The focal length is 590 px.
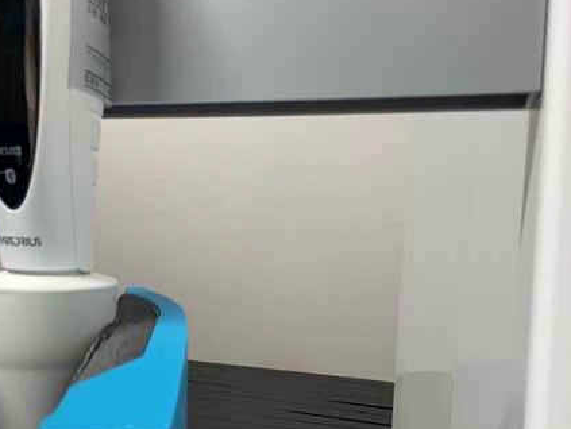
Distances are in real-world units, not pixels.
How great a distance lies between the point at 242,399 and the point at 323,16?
55.1 centimetres

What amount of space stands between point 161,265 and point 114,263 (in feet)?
0.309

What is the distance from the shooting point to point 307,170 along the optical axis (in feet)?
2.960

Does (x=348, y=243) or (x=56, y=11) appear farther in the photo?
(x=348, y=243)

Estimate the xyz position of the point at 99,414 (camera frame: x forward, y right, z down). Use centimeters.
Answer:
(7.5, -2.5, 2.7)

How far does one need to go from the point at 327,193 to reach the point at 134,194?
331mm

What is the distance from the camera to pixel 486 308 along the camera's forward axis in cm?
27.4

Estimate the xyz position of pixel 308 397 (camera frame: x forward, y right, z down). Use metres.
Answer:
(0.646, 0.026, 0.204)

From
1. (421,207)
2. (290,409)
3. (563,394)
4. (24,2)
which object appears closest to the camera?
(24,2)

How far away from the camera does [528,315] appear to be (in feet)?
0.443

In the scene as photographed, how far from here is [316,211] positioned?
2.985 feet

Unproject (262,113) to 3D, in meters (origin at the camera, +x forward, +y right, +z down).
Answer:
(0.170, -0.007, -0.029)

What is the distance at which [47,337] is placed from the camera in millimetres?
103

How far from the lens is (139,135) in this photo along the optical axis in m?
0.962

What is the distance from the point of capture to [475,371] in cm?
29.0

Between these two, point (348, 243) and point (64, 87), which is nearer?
point (64, 87)

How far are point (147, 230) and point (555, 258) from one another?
2.990ft

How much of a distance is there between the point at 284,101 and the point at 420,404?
1.016 ft

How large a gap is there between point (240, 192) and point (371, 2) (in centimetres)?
78.9

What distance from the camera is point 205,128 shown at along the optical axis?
36.67 inches

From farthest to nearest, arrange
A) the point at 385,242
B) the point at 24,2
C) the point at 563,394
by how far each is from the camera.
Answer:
the point at 385,242 > the point at 563,394 > the point at 24,2

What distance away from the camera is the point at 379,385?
2.208ft

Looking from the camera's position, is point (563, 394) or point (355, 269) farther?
point (355, 269)
